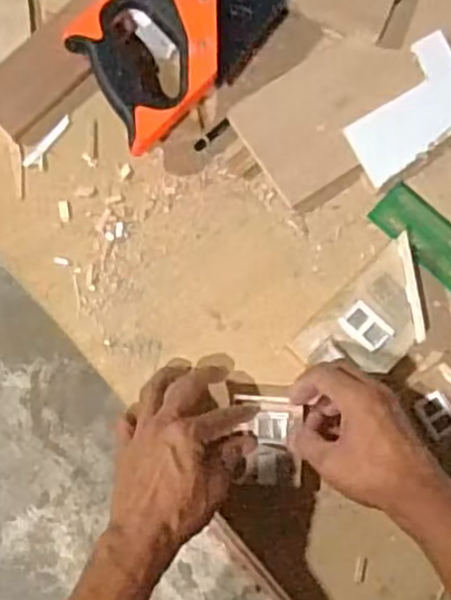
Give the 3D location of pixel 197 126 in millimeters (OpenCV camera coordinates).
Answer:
(-26, -151, 677)

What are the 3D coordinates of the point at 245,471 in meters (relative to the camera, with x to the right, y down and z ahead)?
(0.016, 0.140, 0.578)

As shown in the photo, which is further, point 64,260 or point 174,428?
point 64,260

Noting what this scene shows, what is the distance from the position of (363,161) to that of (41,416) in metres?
0.956

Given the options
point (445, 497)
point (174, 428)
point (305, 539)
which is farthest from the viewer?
point (305, 539)

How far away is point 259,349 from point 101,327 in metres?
0.138

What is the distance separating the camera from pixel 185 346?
2.044 feet

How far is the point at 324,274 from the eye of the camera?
2.159 ft

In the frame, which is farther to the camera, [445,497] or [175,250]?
[175,250]

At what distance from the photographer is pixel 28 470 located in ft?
4.532

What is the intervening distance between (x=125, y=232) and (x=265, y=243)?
0.123 meters

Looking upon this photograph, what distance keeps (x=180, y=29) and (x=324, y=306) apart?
0.266 meters

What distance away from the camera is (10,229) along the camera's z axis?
64.0 centimetres

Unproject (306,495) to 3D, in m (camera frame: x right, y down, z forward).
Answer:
(0.068, 0.165, 0.593)

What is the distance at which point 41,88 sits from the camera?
2.189 ft

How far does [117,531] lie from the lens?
48.9 cm

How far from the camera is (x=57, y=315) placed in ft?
2.057

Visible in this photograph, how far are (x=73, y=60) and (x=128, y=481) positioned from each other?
0.379 metres

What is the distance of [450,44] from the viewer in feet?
2.361

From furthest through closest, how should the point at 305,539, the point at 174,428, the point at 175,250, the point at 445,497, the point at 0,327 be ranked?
the point at 0,327
the point at 175,250
the point at 305,539
the point at 174,428
the point at 445,497

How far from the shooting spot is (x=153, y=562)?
1.540 feet

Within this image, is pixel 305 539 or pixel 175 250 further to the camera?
pixel 175 250
